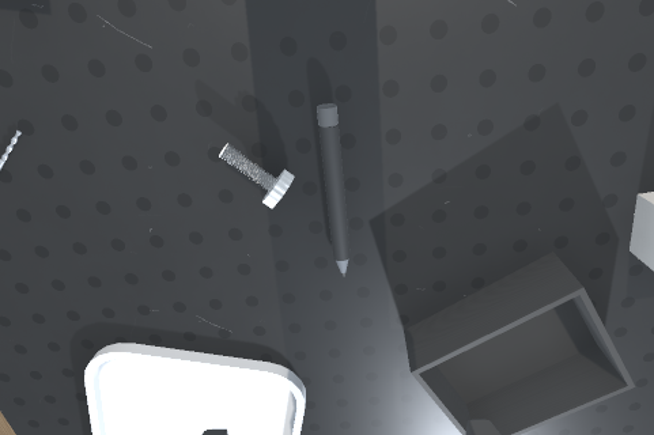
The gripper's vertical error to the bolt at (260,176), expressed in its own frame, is 0.4in up.
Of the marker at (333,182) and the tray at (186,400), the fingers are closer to the marker.
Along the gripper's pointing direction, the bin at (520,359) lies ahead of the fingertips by 8.6in.
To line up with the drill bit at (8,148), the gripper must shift left.
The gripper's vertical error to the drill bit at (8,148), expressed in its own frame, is 1.0in up.
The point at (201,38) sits 10.5in from the gripper's fingertips.
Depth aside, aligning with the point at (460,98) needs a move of 3.3in right and 2.3in up.
